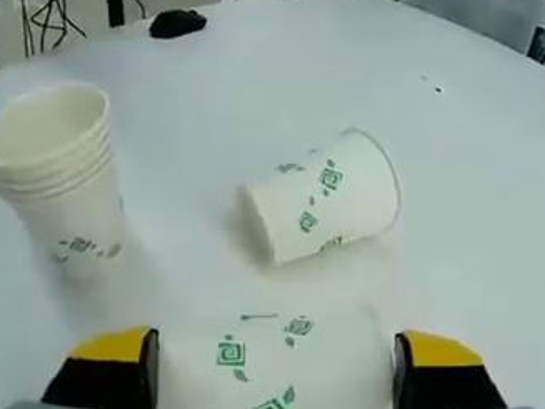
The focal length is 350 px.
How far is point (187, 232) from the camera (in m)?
0.233
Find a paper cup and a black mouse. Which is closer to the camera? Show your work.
Paper cup: pixel (329, 199), depth: about 19.3 cm
Black mouse: pixel (169, 24), depth: about 52.2 cm
Compare the depths: 19.3 < 52.2
Closer: paper cup
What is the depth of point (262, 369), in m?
0.101
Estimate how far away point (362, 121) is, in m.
0.369
